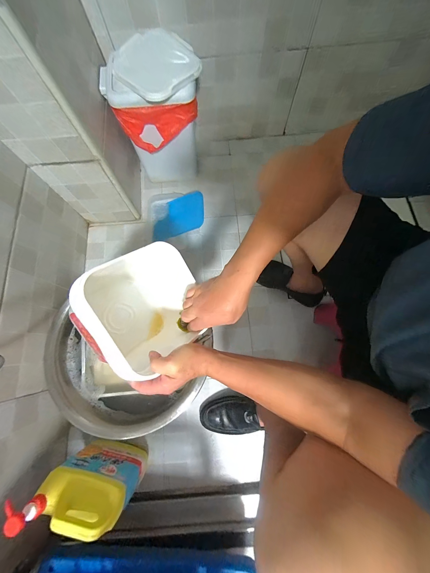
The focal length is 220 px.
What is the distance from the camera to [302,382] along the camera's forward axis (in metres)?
0.343

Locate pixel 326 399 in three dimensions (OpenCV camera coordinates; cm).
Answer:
(16.3, 16.6, 32.0)

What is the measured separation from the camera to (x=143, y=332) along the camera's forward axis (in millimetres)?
570

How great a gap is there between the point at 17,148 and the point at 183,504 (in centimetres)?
105.1

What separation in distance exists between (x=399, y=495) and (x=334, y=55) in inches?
43.68

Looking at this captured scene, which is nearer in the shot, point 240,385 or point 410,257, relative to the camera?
point 410,257

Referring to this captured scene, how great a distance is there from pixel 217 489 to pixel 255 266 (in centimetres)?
68.2

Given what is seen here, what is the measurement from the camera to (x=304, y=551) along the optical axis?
0.215m

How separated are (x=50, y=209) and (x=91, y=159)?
0.726 ft

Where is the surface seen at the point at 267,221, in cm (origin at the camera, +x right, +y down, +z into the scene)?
(8.0, -9.9, 33.1)

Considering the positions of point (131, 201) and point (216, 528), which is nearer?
point (216, 528)

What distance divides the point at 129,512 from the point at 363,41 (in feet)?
5.175

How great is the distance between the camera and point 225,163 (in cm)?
97.7

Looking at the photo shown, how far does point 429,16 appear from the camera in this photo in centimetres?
70.8

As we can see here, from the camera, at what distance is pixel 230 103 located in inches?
32.67

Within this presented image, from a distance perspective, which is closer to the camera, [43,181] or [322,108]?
[43,181]

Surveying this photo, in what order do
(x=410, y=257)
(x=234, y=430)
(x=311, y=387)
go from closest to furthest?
(x=410, y=257), (x=311, y=387), (x=234, y=430)

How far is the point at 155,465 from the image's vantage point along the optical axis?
0.643m

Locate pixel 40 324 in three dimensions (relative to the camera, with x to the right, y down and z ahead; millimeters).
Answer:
(-488, 106, 611)

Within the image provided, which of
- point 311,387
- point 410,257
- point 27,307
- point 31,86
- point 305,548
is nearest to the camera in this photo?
point 305,548

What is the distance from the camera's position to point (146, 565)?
18.54 inches

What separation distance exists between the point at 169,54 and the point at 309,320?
2.978 ft

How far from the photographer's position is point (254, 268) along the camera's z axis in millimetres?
350
